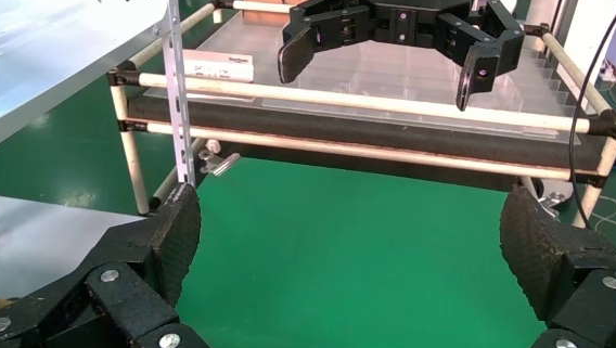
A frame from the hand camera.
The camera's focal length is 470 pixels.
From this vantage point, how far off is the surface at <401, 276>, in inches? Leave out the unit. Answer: 24.0
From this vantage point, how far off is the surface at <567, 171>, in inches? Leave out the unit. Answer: 37.1
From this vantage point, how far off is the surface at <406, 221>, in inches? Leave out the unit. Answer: 27.5
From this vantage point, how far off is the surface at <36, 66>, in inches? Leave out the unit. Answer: 18.8
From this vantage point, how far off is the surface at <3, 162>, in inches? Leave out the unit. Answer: 83.9
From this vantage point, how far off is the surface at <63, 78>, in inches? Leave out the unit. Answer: 17.7
